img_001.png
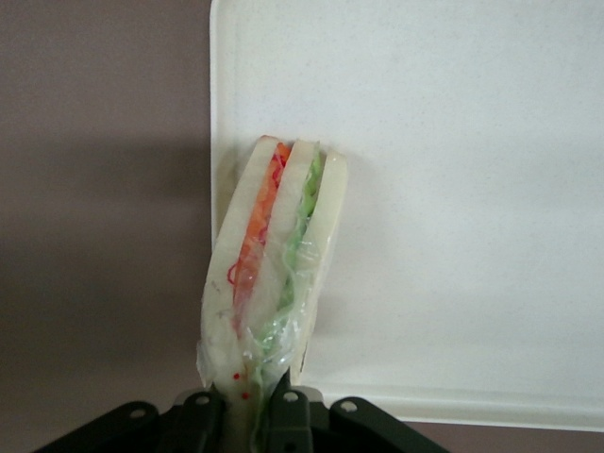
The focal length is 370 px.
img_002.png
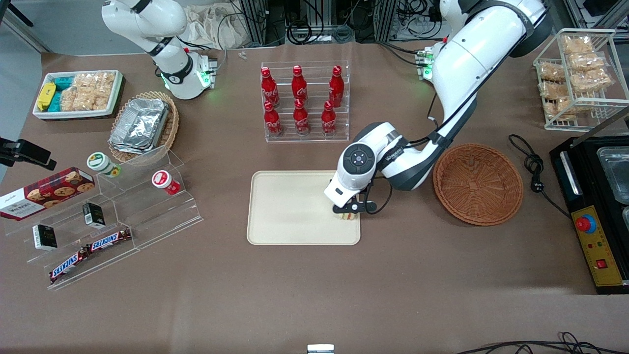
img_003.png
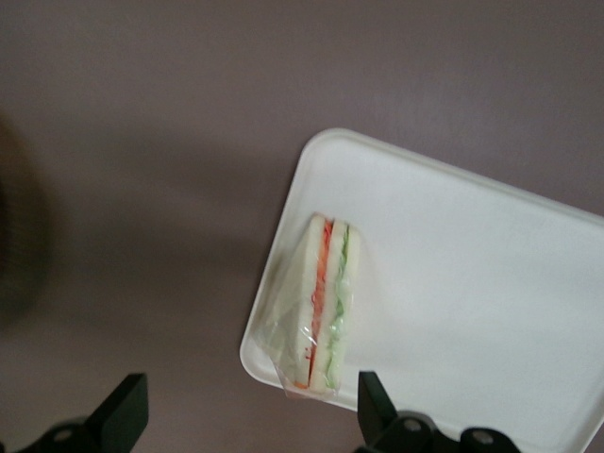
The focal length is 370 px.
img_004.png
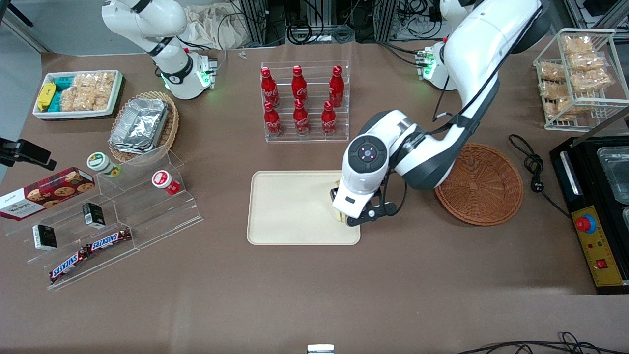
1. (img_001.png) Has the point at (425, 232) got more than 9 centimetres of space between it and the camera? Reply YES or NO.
YES
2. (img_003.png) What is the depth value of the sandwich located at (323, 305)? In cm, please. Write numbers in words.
Thirty centimetres
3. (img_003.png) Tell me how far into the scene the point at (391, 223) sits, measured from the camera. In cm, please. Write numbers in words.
Thirty-four centimetres
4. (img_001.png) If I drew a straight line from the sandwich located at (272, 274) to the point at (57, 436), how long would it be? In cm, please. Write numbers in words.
Twenty-six centimetres
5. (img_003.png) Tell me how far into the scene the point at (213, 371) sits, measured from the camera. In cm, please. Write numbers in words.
Forty centimetres
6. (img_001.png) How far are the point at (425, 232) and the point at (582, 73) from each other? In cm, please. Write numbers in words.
Twelve centimetres
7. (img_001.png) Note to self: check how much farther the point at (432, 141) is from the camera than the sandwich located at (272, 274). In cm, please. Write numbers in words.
Seven centimetres
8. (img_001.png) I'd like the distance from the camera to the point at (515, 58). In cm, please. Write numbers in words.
Nineteen centimetres
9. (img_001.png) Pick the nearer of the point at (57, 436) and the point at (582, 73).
The point at (582, 73)
